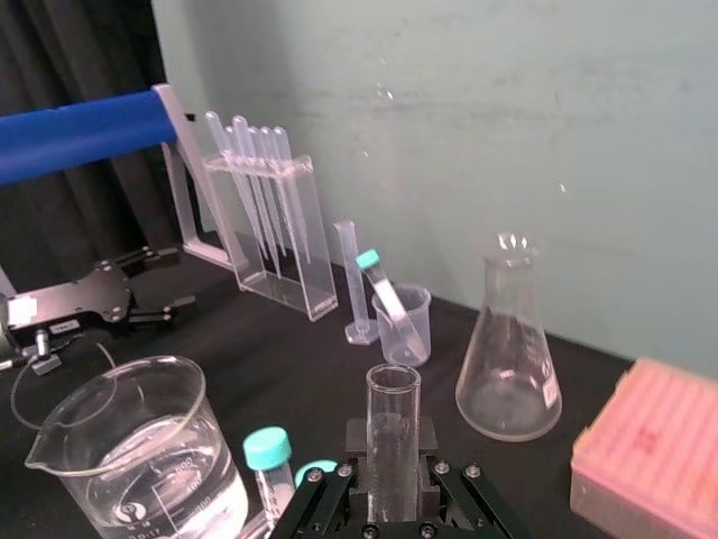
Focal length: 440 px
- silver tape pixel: Not visible
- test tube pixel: (394, 404)
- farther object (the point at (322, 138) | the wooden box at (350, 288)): Not in frame
